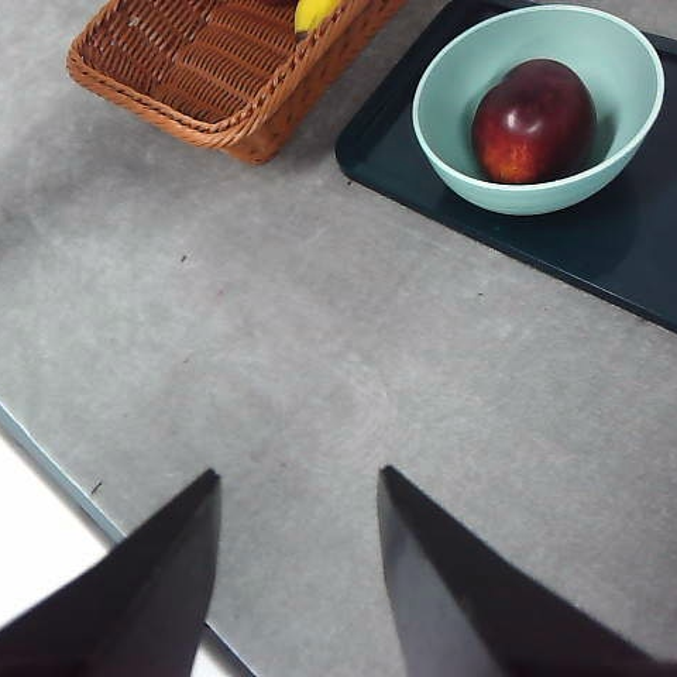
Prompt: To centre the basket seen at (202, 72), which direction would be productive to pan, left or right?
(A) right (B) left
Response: (B)

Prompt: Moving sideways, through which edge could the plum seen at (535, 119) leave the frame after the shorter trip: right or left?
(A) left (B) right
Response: (B)

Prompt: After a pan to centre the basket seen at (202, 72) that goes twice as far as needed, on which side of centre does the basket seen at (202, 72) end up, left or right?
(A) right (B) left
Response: (A)

